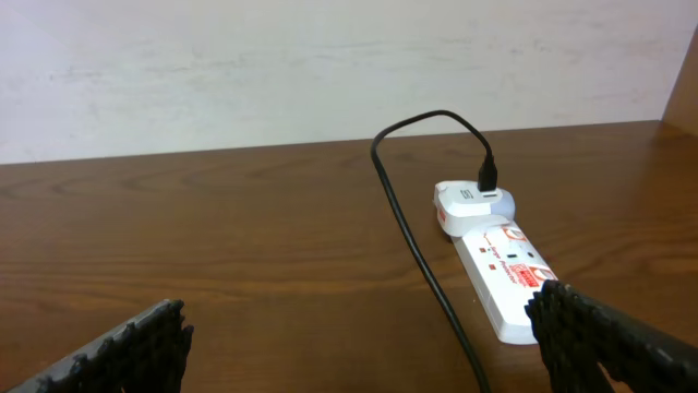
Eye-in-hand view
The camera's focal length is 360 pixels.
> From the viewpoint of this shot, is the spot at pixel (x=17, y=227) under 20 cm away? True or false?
False
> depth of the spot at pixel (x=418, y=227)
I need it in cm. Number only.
39.6
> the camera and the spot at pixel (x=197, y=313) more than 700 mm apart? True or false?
False
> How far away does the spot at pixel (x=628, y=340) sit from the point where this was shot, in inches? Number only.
2.4
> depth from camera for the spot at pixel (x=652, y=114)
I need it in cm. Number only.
60.7
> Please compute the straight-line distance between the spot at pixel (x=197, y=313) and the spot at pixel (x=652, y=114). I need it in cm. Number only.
76.5
